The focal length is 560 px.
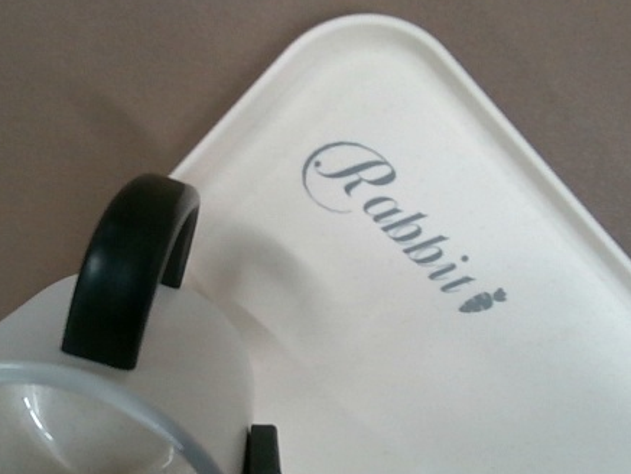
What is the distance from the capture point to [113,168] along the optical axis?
0.652 ft

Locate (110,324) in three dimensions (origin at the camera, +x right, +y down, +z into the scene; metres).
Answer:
(-0.041, 0.018, 0.109)

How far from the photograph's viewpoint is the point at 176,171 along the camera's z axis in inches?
7.35

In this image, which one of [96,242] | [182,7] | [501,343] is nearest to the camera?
[96,242]

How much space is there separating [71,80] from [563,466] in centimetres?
23.5

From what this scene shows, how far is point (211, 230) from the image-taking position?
0.200m

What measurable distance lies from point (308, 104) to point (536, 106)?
0.077 metres

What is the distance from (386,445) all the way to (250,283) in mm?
85

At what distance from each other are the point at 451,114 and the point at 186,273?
0.107 meters

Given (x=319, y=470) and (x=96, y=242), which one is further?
(x=319, y=470)

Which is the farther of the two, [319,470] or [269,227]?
[319,470]

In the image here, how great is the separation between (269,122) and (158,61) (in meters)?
0.043

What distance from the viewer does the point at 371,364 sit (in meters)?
0.212

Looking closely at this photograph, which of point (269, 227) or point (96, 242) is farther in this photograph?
point (269, 227)

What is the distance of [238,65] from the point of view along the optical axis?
0.191 metres

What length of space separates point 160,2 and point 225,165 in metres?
0.058

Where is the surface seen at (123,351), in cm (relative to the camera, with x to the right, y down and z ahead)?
(-3.9, 2.3, 11.0)

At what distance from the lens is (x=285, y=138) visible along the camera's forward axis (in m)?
0.193

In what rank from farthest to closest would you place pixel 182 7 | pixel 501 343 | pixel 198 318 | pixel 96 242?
pixel 501 343 → pixel 182 7 → pixel 198 318 → pixel 96 242

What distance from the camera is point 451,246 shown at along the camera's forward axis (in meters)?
0.201

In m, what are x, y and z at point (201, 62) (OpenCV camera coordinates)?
(-0.039, -0.059, 0.191)

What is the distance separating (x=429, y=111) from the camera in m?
0.190

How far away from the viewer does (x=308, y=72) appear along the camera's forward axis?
0.188 m
